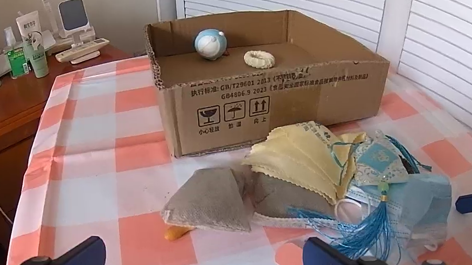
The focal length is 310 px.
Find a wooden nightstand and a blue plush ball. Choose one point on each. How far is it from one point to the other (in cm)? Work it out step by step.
Wooden nightstand: pixel (1, 113), depth ≈ 49.8 cm
Blue plush ball: pixel (210, 43), depth ≈ 40.5 cm
Offset across the image ≈ 41.1 cm
Depth offset = 49.8 − 40.5 = 9.3 cm
Straight-line distance = √(offset across the image² + depth offset²) = √(41.1² + 9.3²) = 42.1 cm
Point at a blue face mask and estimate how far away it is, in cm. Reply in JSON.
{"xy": [429, 203], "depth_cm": 18.2}
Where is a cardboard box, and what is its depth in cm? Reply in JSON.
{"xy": [273, 105], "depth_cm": 27.5}
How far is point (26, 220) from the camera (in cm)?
23.9
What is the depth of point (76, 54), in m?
0.634
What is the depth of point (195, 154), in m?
0.291
